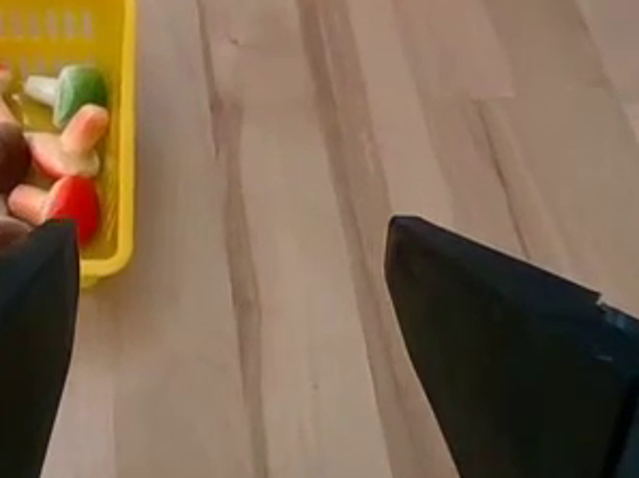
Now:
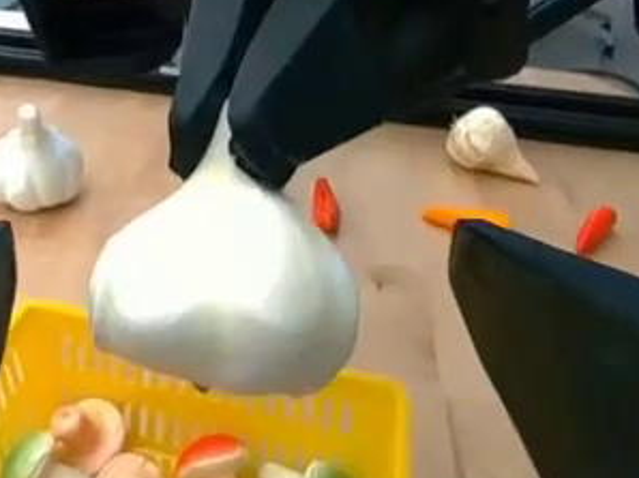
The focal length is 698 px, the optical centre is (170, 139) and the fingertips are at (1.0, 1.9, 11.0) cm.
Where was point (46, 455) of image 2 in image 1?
out of view
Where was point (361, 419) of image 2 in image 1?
[98, 24]
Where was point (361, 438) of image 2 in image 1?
[99, 39]
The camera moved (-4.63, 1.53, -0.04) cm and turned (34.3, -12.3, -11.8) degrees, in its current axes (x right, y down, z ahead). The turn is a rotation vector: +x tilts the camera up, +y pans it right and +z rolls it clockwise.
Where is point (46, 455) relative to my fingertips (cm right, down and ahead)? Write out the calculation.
In image 1: out of view, so can't triangulate
Estimated depth ≈ 24.9 cm
Right of the camera = (x - centre x) × depth / focal length = (46 - 170) × 24.9 / 698 = -4.4 cm
Down from the camera = (y - centre y) × depth / focal length = (455 - 139) × 24.9 / 698 = 11.3 cm
Offset = (right, down, depth) - fingertips = (-4.4, 11.3, 24.9) - (1.0, 1.9, 11.0) = (-5.4, 9.4, 13.9) cm
Between the fingers? no
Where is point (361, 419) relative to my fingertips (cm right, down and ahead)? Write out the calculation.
In image 1: (98, 24)
Lens distortion: small
Corrected for the turn = (98, 24) rotated by (-34.3, 12.3, 11.8) degrees = (233, 465)
Parallax in x = 233 - 361 = -128 px
Pixels from centre = 233 - 170 = 63 px
Depth = (focal length × move right - pixels from centre × move ahead) / parallax = (698 × (-4.63) - 63 × (-0.04)) / (-128) = (-3231.74 - (-2.52)) / (-128) = -3229.22 / (-128) = 25.2 cm
Right of the camera = (x - centre x) × depth / focal length = (361 - 170) × 25.2 / 698 = 6.9 cm
Down from the camera = (y - centre y) × depth / focal length = (419 - 139) × 25.2 / 698 = 10.1 cm
Offset = (right, down, depth) - fingertips = (6.9, 10.1, 25.2) - (1.0, 1.9, 11.0) = (5.9, 8.2, 14.2) cm
Between the fingers? no
